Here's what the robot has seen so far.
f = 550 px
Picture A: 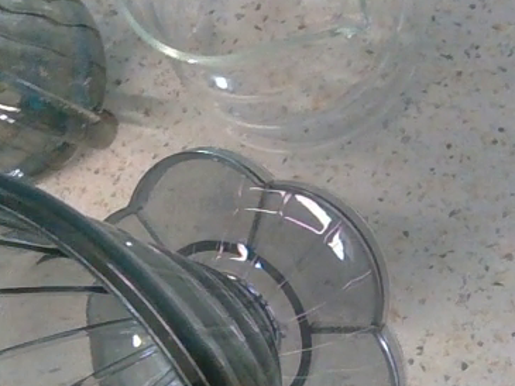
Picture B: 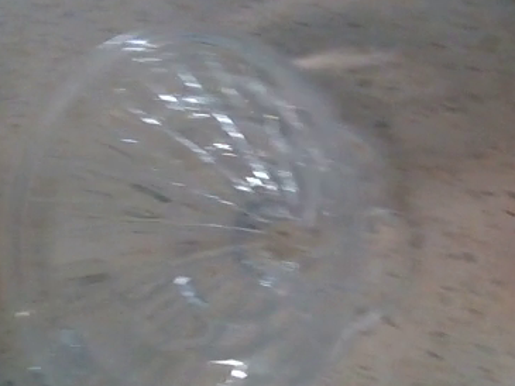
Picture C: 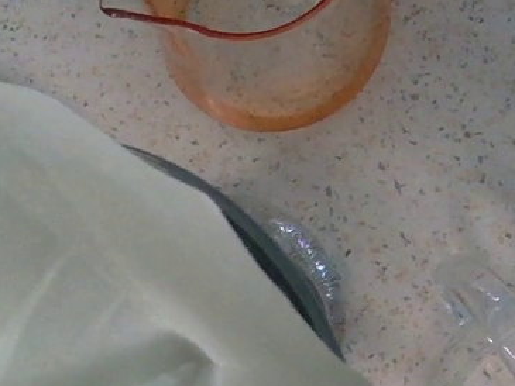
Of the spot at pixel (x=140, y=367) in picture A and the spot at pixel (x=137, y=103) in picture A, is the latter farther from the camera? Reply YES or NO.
YES
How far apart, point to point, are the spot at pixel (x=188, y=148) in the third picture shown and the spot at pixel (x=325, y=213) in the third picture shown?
around 72 mm
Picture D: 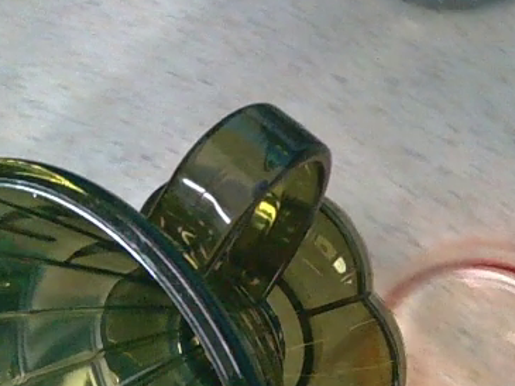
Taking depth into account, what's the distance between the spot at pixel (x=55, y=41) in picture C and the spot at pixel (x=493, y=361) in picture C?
around 257 mm
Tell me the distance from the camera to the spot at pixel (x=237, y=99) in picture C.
around 263 mm
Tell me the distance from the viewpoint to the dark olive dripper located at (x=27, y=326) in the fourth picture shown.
around 137 mm
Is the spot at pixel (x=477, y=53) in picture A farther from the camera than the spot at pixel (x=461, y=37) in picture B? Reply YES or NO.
YES
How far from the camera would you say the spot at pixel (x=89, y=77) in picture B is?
around 262 mm
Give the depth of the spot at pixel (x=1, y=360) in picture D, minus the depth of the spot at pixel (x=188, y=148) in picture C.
-130 mm
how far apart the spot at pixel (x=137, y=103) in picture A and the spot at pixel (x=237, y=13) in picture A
around 66 mm
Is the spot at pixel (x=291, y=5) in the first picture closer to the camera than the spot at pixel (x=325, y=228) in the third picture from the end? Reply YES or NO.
NO
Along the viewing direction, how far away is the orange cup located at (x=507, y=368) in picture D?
around 238 mm
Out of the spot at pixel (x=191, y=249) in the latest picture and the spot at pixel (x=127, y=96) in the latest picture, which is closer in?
the spot at pixel (x=191, y=249) in the latest picture
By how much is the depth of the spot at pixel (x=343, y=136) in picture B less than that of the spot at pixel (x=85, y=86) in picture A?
57 mm
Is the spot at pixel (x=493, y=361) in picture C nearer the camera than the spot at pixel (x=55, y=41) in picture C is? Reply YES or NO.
YES
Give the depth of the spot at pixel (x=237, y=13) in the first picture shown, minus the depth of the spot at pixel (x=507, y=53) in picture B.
83 mm
